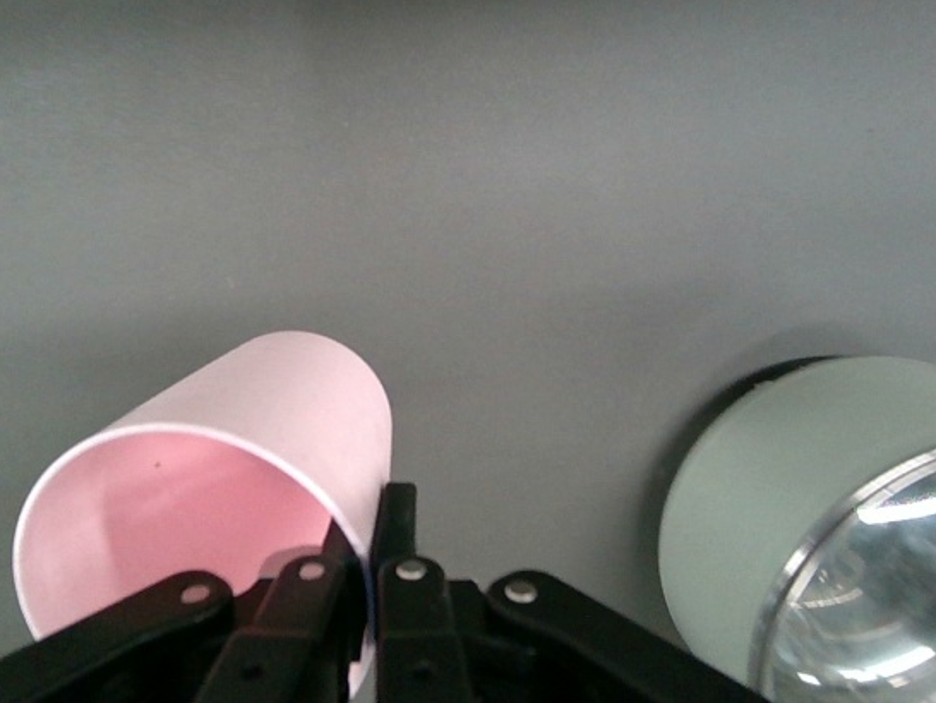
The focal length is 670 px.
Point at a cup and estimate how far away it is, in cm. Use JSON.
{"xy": [204, 501], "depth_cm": 17.7}
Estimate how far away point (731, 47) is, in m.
0.39
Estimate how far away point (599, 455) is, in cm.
43.7
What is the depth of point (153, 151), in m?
0.38
